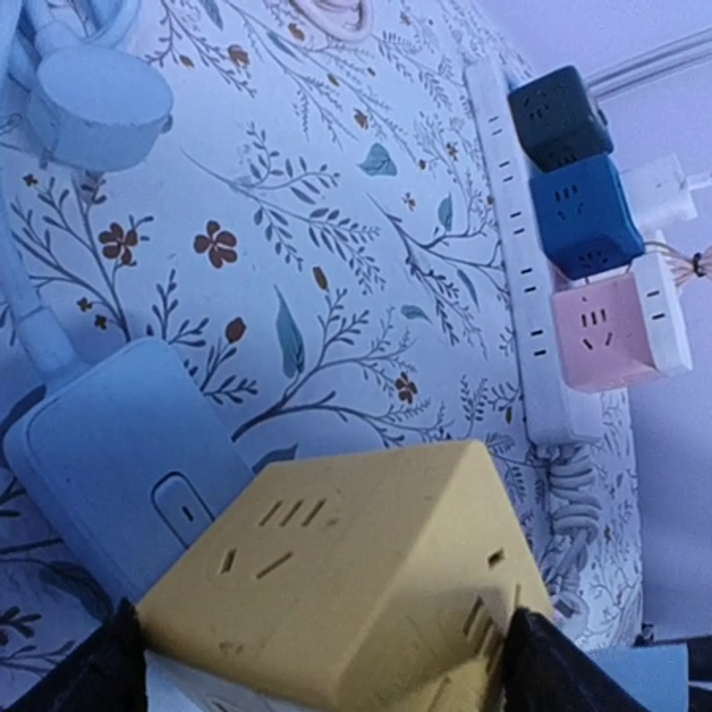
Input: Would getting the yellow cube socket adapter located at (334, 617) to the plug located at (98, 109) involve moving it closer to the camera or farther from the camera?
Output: farther
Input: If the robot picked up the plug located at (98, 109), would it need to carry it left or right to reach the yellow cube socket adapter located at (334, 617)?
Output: right
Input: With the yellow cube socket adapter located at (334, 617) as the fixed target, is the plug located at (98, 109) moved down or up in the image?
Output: down
